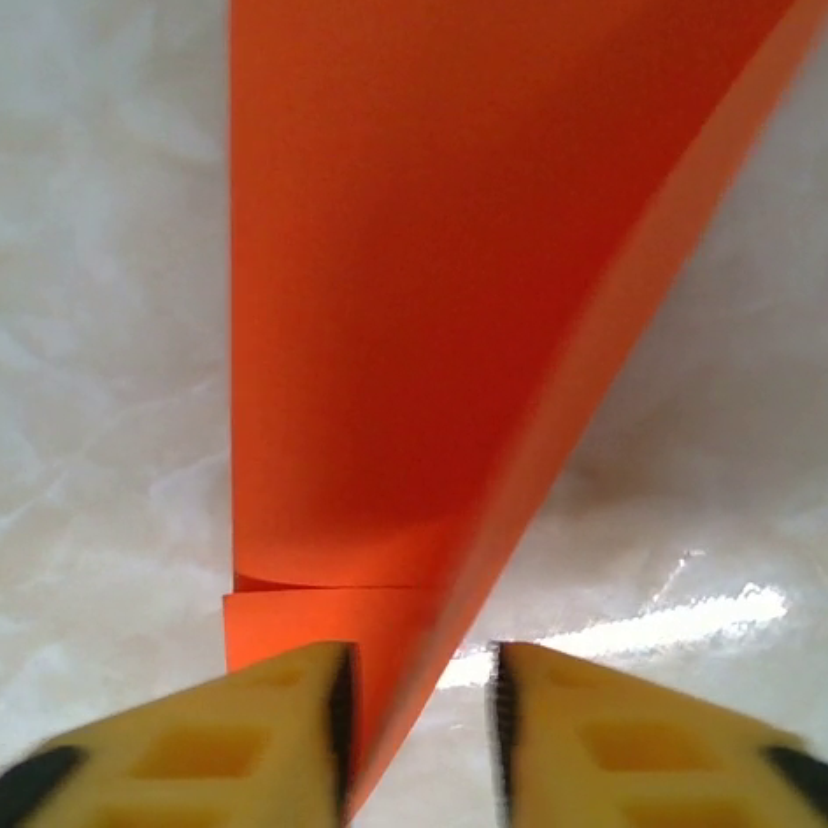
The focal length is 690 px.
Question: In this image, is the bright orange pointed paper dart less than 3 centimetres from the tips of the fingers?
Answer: No.

